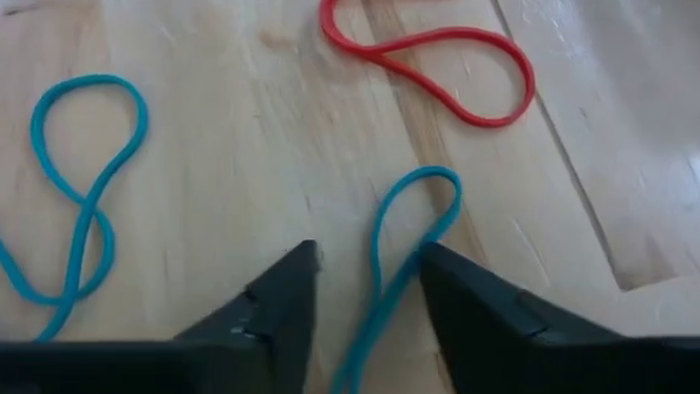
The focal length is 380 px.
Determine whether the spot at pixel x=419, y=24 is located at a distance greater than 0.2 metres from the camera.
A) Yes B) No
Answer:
B) No
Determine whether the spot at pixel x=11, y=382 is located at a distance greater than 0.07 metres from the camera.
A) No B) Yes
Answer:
A) No
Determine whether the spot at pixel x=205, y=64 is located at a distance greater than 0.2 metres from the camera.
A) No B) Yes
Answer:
A) No
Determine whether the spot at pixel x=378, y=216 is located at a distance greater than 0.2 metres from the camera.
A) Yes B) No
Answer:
B) No
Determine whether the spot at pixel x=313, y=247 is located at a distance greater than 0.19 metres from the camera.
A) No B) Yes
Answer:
A) No
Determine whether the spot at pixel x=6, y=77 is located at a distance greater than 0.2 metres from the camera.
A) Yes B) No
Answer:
B) No
